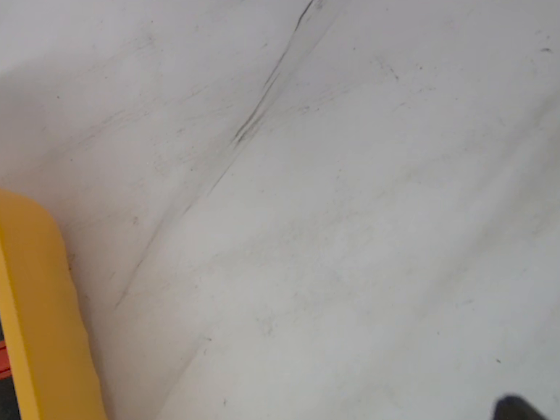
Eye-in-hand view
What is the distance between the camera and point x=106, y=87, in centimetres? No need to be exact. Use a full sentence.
The depth of point x=106, y=87 is 27 centimetres.

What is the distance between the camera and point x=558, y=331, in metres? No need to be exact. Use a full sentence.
The z-distance from the camera to point x=558, y=331 is 0.21 metres.

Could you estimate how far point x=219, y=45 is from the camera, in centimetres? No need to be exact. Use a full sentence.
The depth of point x=219, y=45 is 26 centimetres.

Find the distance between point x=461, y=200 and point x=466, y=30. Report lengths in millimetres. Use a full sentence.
A straight line from point x=461, y=200 to point x=466, y=30 would be 74 millimetres long.

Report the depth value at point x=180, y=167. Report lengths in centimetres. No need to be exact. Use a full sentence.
In this image, the depth of point x=180, y=167 is roughly 25 centimetres.

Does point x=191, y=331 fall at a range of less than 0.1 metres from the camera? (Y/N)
N.

